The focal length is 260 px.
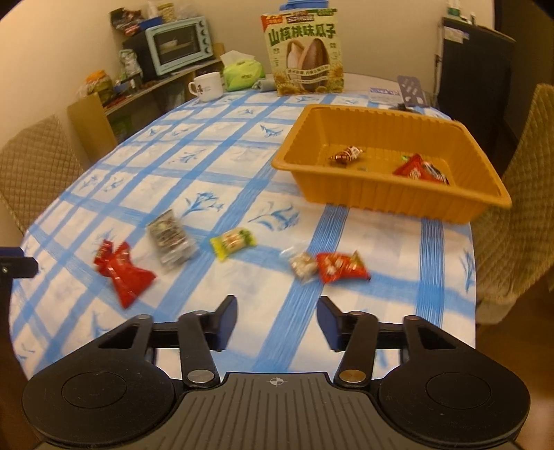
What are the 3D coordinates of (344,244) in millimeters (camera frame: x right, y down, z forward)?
(72, 5, 270)

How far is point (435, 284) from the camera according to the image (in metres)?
0.220

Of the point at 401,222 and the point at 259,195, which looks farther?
the point at 259,195

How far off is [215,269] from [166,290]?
0.195ft

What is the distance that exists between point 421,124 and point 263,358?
1.337ft

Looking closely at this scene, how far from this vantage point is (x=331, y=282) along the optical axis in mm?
241

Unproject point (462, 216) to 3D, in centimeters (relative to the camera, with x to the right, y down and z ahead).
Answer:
(22.1, -2.7, 25.1)

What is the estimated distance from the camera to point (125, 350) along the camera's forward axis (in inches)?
2.38

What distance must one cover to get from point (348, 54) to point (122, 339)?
56.37 inches

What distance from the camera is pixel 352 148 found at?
0.370 metres

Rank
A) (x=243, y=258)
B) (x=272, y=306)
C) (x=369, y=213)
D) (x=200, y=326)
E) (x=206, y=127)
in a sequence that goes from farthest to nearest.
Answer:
(x=206, y=127) → (x=369, y=213) → (x=243, y=258) → (x=272, y=306) → (x=200, y=326)

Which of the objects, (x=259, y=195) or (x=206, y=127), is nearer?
(x=259, y=195)

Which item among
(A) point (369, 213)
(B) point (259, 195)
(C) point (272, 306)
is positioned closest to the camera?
(C) point (272, 306)

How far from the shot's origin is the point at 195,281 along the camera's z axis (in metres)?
0.261

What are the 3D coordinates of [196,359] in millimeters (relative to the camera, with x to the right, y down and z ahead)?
(-22, 33, 63)

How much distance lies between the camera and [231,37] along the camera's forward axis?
1.219m

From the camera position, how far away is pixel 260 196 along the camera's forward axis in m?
0.342

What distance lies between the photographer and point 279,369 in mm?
191

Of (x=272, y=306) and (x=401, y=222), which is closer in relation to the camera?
(x=272, y=306)

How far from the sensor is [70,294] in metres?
0.263

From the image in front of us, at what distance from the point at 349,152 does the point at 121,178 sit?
1.436 ft

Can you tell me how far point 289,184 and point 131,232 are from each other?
23.7 centimetres

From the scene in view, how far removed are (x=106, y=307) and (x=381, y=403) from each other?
0.302 meters
